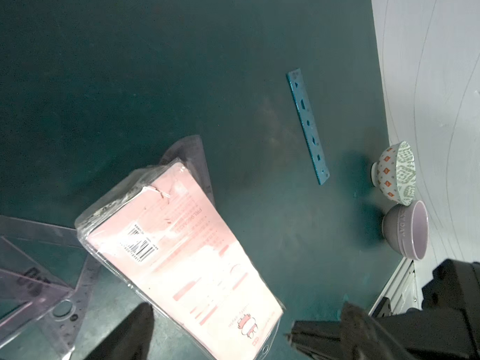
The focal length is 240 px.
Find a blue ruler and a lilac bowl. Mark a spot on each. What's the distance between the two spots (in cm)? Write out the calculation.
Blue ruler: pixel (306, 117), depth ≈ 33.5 cm
Lilac bowl: pixel (405, 227), depth ≈ 45.2 cm
Difference in the image plane ≈ 27.3 cm
Depth difference = 45.2 - 33.5 = 11.7 cm
Distance = √(difference in the image plane² + depth difference²) = √(27.3² + 11.7²) = 29.7 cm
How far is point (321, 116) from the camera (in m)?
0.36
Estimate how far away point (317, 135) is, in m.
0.35
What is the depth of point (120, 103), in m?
0.18
